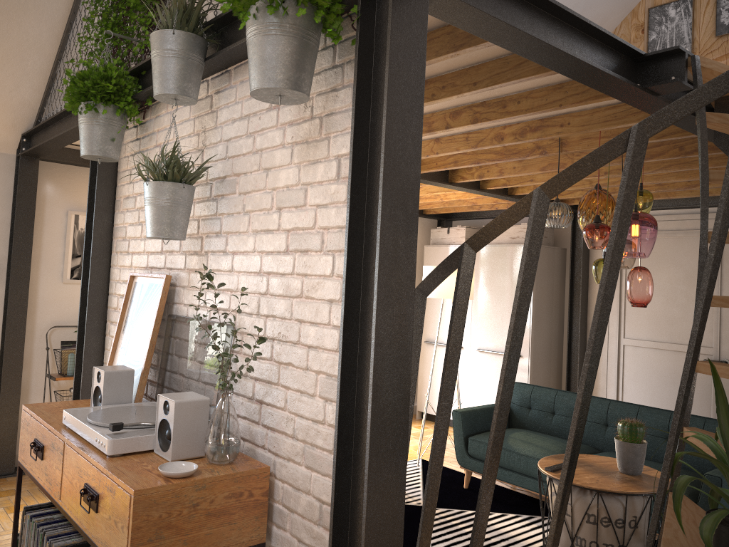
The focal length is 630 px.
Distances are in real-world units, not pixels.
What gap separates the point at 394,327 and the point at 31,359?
168 inches

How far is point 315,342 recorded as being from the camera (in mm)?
1885

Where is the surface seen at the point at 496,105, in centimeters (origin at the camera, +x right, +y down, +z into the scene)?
(65, -70, 311)

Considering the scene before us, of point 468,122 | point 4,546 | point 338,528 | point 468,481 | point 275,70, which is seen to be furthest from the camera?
point 468,481

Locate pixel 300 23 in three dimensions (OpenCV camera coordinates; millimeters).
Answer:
(-175, -615, 1736)

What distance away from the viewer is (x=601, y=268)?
11.5 feet

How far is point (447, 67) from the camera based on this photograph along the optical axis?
274 centimetres

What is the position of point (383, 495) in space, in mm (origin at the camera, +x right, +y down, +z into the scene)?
(47, 613, 1556)

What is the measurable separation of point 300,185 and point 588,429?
3.60m

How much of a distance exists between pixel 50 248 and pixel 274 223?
141 inches

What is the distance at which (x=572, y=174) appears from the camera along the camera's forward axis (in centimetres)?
149

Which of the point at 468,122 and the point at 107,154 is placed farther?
the point at 468,122

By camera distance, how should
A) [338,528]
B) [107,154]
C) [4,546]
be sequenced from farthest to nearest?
[4,546] > [107,154] > [338,528]

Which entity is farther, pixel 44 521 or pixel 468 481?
pixel 468 481

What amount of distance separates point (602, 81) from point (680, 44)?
4144mm

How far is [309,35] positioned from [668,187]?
406 cm

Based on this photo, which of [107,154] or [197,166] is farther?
[107,154]

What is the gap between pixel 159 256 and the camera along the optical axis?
2.82m

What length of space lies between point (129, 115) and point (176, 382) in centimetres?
129

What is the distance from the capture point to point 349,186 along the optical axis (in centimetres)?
166

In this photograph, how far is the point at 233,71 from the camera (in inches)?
95.2

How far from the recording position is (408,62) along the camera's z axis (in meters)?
1.62

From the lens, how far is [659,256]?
19.1ft
